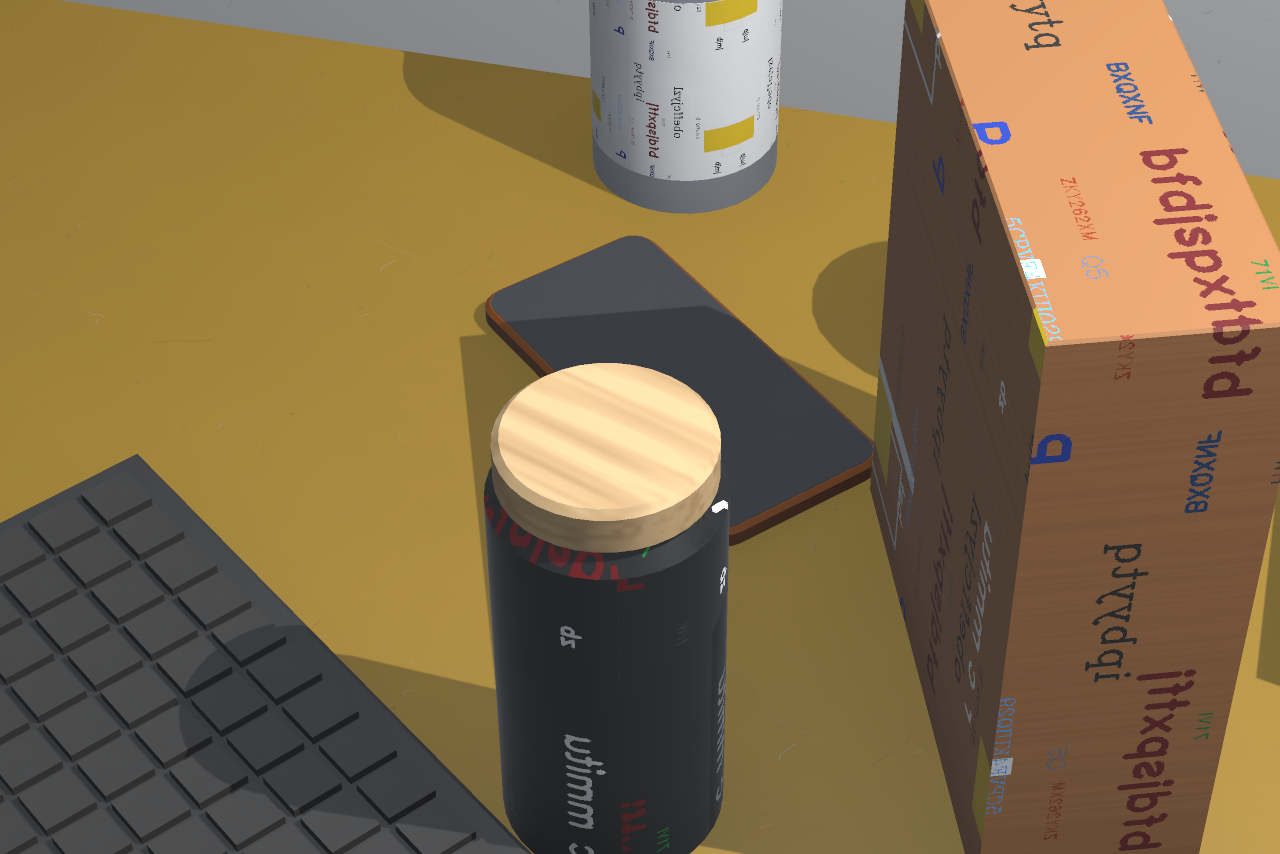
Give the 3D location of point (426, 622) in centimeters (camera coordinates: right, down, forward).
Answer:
(-6.6, 6.0, 82.0)

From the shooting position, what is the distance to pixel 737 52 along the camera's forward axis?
925mm

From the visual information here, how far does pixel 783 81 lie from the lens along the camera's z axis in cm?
142.0

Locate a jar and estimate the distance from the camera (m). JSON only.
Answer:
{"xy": [609, 611], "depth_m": 0.667}

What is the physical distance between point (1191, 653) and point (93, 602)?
331 millimetres

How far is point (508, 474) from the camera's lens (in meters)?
0.659

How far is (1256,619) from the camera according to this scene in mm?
818

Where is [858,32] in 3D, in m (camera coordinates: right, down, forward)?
(0.114, -0.205, 1.387)

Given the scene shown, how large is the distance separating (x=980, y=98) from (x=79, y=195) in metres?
0.422

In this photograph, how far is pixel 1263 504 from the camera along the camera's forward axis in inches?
25.52

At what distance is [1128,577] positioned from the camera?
0.660 metres

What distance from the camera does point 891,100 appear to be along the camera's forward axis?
1.410m

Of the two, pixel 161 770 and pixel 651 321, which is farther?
pixel 651 321

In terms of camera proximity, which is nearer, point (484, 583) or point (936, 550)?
point (936, 550)

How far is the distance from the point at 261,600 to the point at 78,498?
77 mm

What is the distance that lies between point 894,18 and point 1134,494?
76.9 centimetres

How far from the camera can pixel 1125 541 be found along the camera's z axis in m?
0.651

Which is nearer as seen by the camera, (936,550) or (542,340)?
(936,550)
